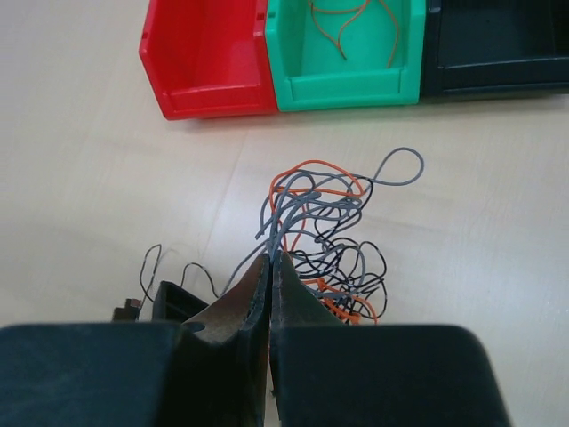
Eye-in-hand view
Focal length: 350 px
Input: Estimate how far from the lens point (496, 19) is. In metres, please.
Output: 0.311
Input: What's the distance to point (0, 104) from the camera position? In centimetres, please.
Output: 46.2
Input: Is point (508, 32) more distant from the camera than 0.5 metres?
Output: nope
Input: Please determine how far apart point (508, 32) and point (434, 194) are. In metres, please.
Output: 0.161
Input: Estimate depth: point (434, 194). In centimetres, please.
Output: 29.3
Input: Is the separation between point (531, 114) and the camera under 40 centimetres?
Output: yep
